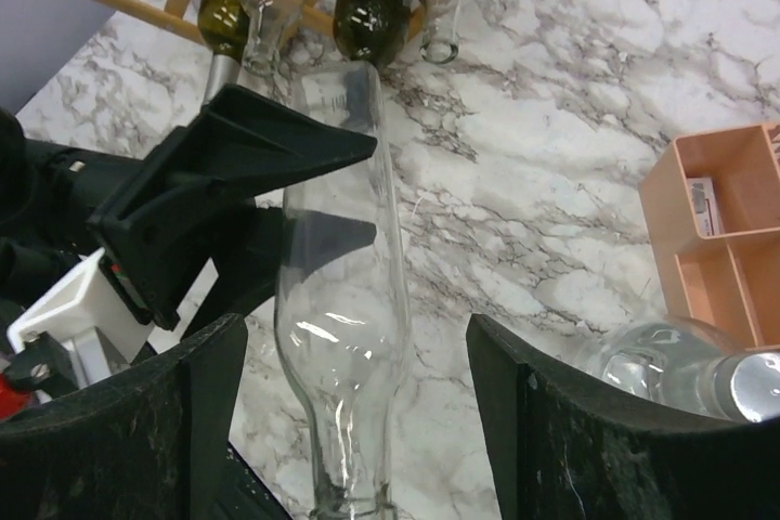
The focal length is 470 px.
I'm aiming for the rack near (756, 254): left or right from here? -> right
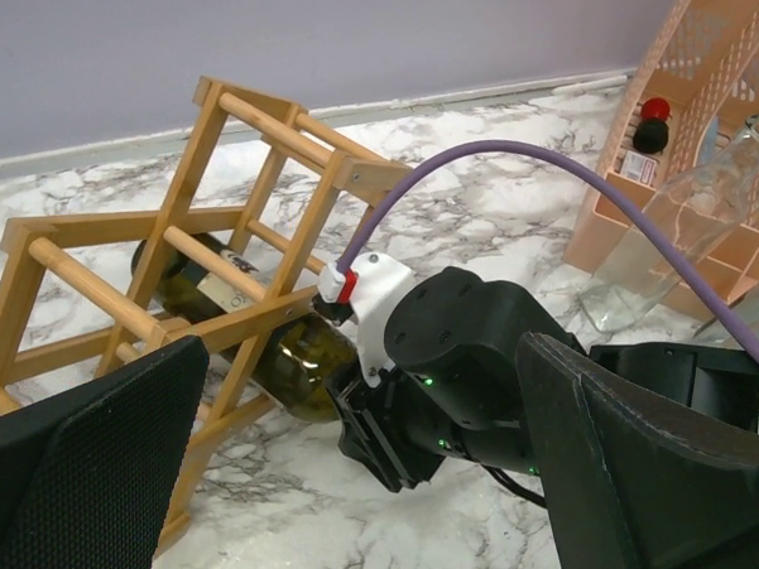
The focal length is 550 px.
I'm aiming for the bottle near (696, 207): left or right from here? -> right
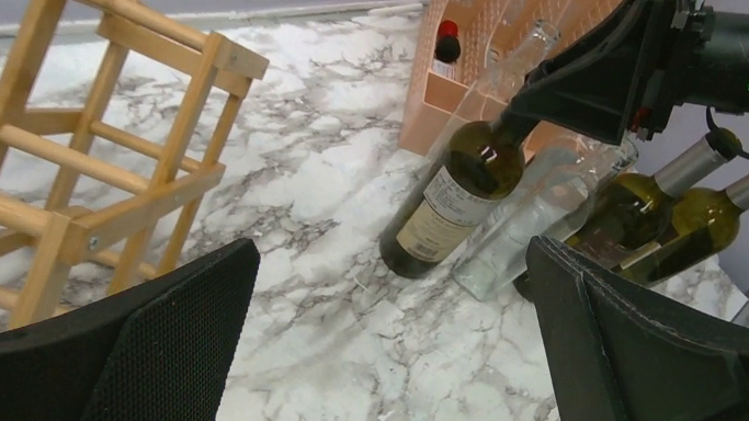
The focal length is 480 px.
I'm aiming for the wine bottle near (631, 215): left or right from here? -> right
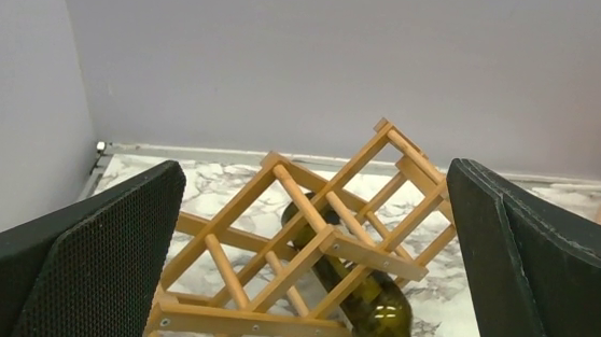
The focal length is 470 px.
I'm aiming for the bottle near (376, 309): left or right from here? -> right
